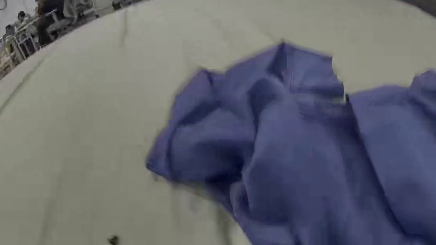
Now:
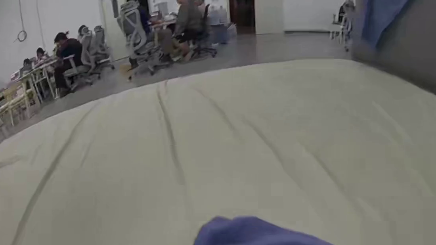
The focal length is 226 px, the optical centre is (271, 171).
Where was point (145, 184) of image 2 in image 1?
[88, 62]
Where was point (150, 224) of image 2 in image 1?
[81, 83]
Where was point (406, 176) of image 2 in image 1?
[354, 36]
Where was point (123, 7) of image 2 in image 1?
out of view
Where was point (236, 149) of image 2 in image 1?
[177, 24]
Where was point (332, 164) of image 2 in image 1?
[269, 24]
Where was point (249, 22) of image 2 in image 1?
out of view
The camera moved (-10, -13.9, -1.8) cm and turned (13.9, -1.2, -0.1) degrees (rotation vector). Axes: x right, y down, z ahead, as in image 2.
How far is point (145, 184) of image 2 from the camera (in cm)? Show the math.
Same point in image 1: (88, 62)
Lens distortion: too large to triangulate
Estimated depth ~ 34.0 cm
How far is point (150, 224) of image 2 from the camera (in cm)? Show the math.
Same point in image 1: (81, 83)
Lens distortion: too large to triangulate
Estimated depth ~ 27.8 cm
